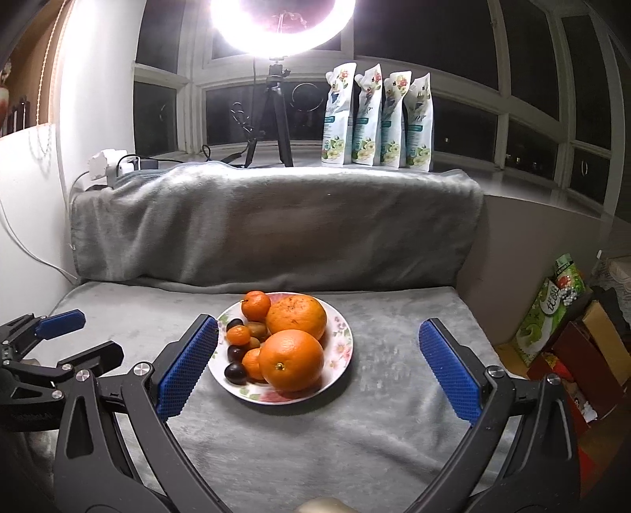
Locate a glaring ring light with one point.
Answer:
(284, 19)

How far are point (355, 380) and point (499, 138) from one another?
56.30 inches

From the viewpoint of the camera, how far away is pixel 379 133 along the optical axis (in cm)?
46.5

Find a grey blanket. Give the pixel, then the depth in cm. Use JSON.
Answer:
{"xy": [355, 425], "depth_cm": 19.4}

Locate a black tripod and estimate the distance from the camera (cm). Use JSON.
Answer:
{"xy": [280, 117], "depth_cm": 37.9}

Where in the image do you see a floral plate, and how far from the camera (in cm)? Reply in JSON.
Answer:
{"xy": [342, 339], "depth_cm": 28.6}

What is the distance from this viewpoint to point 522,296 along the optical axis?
46.4 centimetres

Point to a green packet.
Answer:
(552, 315)

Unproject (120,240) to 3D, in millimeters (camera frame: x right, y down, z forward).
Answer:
(-376, -17, 352)

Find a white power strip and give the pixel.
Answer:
[103,163]

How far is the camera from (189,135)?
3.063 ft

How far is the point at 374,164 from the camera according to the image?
0.495m

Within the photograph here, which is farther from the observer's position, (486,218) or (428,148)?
(428,148)

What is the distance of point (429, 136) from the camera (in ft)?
1.457

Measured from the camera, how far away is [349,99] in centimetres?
41.6

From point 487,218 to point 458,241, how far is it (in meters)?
0.081

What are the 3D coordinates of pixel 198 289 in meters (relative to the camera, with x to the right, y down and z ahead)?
(-0.217, 0.075, 0.402)

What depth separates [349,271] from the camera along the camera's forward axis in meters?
0.398

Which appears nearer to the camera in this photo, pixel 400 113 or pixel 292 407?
pixel 292 407

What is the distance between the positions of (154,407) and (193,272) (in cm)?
38.8

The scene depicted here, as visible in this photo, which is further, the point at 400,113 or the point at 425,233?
the point at 400,113

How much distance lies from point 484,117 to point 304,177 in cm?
126.7

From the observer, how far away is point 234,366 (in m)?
0.226
